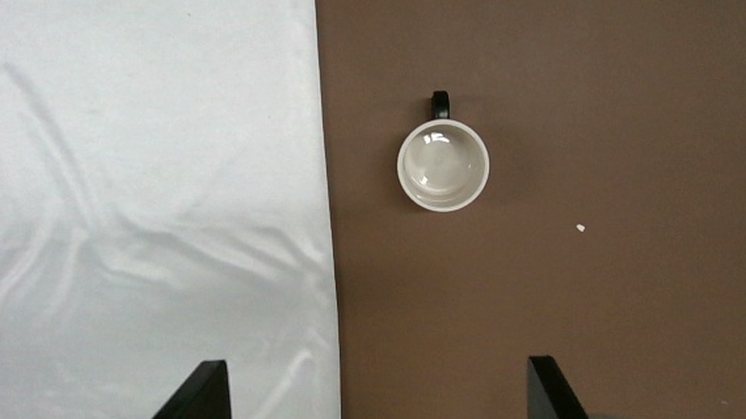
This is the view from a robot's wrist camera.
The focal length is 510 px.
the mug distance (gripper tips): 17.5 inches
